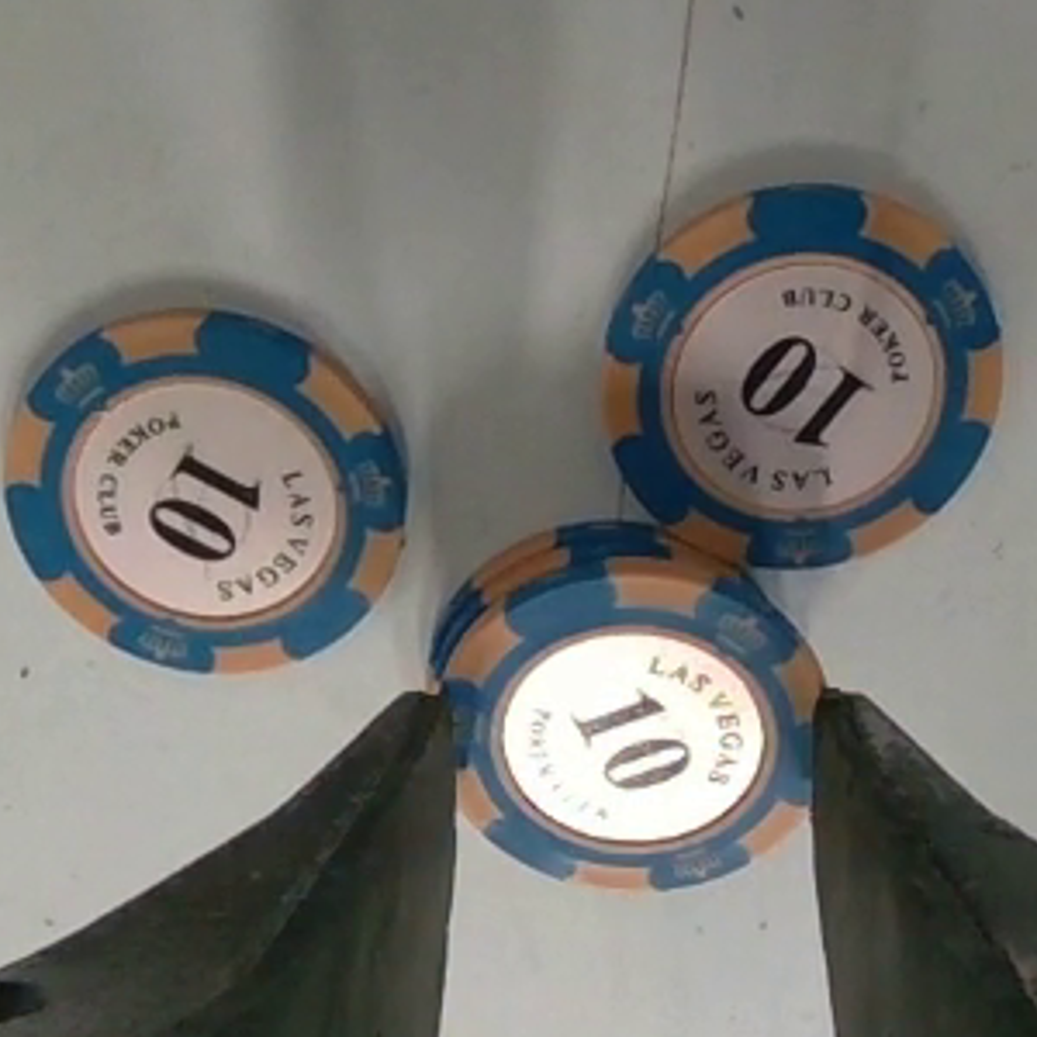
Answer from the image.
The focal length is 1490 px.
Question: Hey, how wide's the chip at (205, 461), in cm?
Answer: 4.0

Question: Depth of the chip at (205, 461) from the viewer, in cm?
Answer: 14.8

